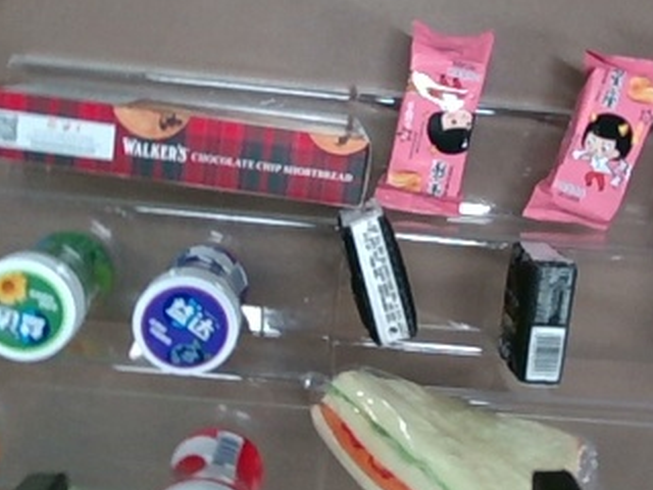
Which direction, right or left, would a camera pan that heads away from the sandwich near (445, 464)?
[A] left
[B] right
[A]
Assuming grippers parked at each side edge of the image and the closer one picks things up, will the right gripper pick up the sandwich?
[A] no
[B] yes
[B]
